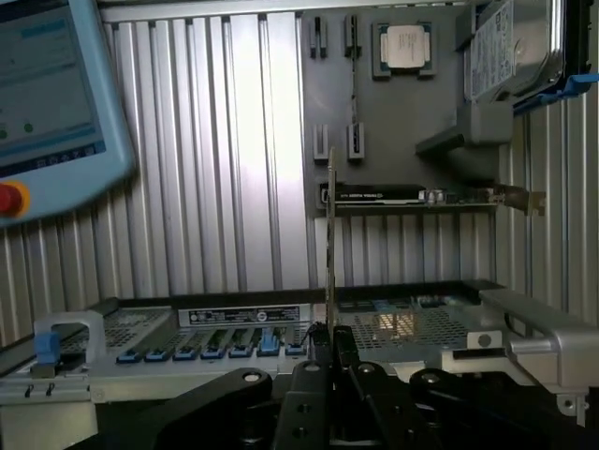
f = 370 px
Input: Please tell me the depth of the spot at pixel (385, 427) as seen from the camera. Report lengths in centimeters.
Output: 7.7cm
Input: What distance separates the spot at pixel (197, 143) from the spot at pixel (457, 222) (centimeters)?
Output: 29.4cm
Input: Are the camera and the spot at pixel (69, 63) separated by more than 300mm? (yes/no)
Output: Yes
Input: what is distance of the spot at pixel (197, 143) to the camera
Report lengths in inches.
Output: 15.6in
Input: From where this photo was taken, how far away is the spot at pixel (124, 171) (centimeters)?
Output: 36.1cm
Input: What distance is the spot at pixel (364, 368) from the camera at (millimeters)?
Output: 110mm
